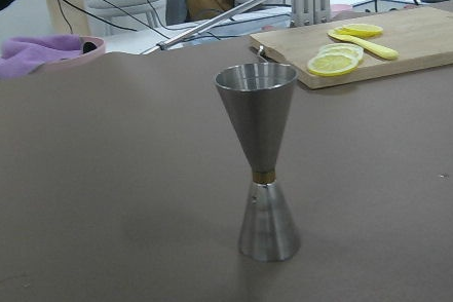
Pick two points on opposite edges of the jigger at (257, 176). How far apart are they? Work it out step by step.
True size: about 12.2 cm
Endpoints: (255, 64), (259, 260)
Size in pixels = sqrt((259 - 255)^2 + (260 - 64)^2) = 196 px
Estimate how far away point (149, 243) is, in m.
0.328
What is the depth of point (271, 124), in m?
0.262
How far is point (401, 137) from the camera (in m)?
0.435
